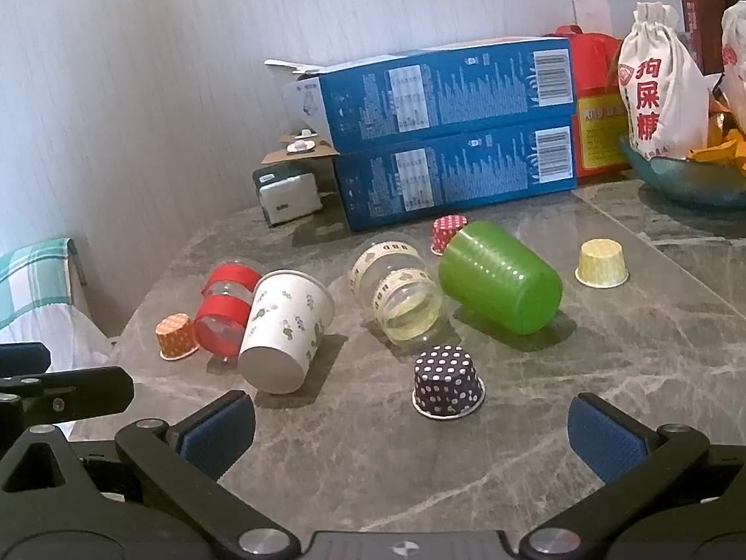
If the photo were mistakenly rotated 180 degrees and then flipped left-to-right, which side of centre would the yellow cup at (601, 265) be on, right or left?
Answer: right
To fix the centring error on the green cup at (502, 278), should the camera be rotated left or right?
Answer: right
In a horizontally mirrored copy of this shot, the purple dotted cup at (449, 381) sits on which side of the yellow cup at (601, 265), right or left?
Answer: right
